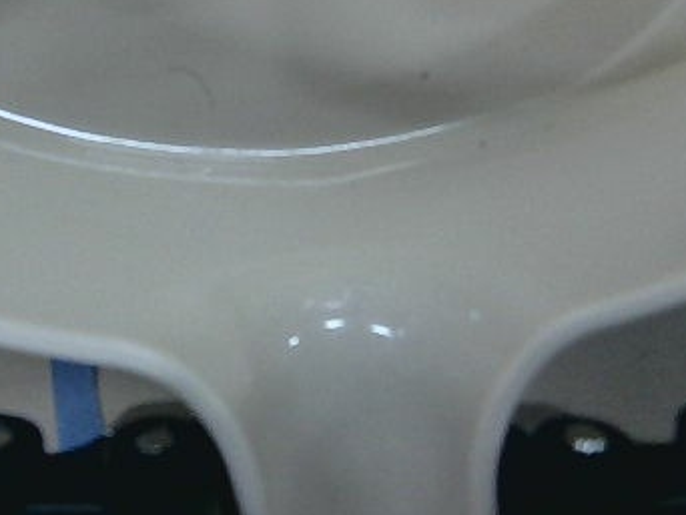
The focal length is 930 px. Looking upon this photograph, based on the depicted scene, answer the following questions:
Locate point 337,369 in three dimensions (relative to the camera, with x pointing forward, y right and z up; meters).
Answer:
(0.129, -0.001, -0.015)

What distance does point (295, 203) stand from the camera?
16.0cm

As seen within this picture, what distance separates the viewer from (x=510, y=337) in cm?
13.2

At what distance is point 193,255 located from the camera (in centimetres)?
14.7

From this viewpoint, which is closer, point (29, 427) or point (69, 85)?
point (29, 427)

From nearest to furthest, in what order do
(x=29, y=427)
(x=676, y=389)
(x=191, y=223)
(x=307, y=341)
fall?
(x=29, y=427) → (x=307, y=341) → (x=191, y=223) → (x=676, y=389)

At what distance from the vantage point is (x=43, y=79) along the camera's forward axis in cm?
16.0

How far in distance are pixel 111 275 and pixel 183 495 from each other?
4.7 centimetres

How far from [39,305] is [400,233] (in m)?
0.06

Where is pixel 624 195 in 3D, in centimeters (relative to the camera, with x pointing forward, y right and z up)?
(15.5, 4.5, 1.0)

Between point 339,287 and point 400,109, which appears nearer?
point 339,287

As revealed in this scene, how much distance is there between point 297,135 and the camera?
0.543 ft

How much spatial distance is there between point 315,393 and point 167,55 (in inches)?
2.76

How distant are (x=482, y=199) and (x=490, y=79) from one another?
25 millimetres

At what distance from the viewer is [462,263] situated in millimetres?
145

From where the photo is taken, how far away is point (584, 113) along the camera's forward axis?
0.17m

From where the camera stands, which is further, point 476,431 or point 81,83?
point 81,83

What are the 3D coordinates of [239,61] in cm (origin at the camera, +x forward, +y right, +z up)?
(16.3, -1.8, 3.5)

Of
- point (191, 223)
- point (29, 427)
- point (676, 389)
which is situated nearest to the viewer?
point (29, 427)

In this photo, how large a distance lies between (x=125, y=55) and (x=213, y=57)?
1.6 cm

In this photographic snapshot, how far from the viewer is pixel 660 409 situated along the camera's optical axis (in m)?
0.18

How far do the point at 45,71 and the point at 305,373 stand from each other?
75 mm

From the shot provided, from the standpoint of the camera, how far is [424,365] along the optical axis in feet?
0.42
